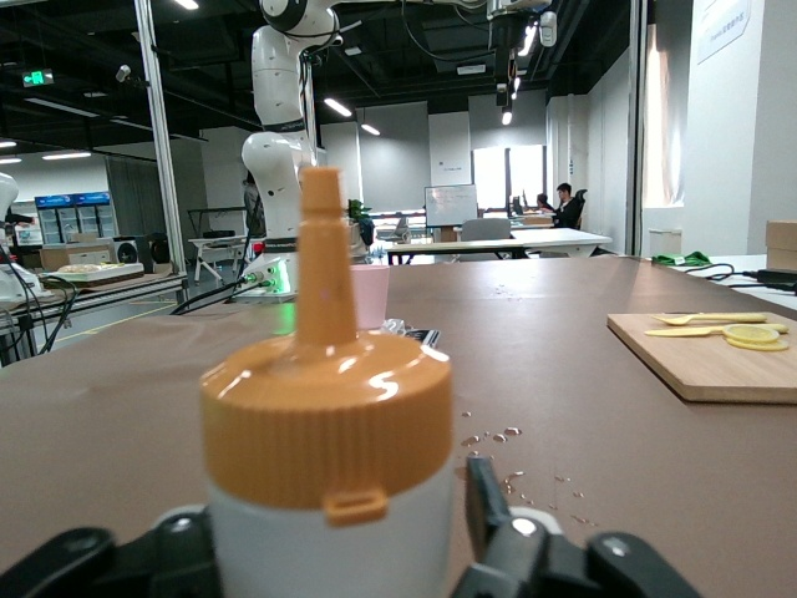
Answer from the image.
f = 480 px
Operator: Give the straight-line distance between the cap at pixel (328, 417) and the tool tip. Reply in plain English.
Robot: Distance from the claw tips to the cap at pixel (328, 417) is estimated at 0.099 m.
